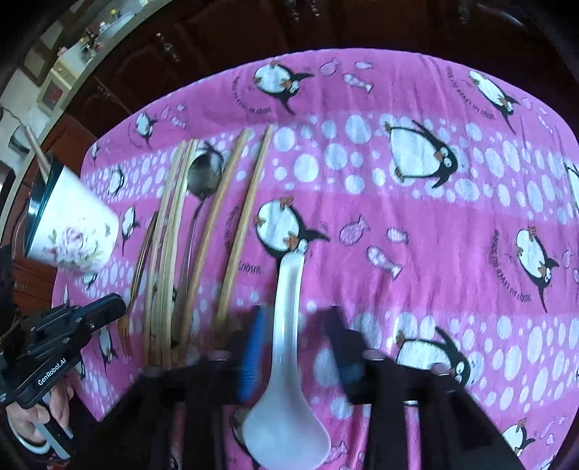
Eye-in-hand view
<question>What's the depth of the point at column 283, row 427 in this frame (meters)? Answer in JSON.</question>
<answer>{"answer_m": 0.093}</answer>
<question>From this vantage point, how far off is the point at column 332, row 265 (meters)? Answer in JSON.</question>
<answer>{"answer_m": 0.132}</answer>
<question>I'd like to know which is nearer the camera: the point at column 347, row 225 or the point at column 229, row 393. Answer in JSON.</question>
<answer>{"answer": "point at column 229, row 393"}</answer>
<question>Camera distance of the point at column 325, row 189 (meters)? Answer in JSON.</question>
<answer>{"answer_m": 0.147}</answer>
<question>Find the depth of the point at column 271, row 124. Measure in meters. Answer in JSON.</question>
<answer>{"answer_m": 0.169}</answer>
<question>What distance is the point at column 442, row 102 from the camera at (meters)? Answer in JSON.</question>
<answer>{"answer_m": 0.110}</answer>
